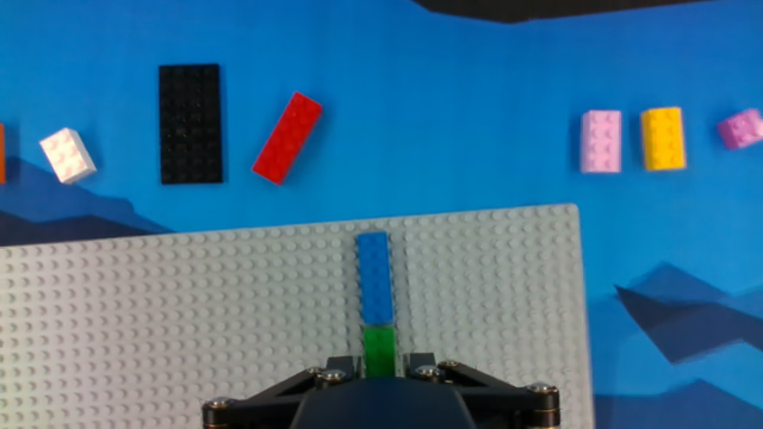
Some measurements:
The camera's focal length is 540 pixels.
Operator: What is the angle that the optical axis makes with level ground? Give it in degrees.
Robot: 88°.
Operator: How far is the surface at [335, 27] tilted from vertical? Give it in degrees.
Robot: 90°.
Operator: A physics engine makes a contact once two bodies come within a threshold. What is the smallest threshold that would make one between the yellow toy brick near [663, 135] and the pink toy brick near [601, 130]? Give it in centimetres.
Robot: 1.4 cm.
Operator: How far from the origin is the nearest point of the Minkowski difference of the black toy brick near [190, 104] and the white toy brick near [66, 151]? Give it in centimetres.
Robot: 3.5 cm.
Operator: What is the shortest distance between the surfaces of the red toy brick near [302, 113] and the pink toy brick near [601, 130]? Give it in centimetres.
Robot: 13.9 cm.
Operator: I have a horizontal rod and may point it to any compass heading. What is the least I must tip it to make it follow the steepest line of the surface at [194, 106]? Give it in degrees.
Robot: 0°.
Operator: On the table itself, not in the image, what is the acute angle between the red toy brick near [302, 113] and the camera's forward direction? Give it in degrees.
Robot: 34°.
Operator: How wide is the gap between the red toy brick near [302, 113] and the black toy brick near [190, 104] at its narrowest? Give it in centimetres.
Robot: 1.9 cm.
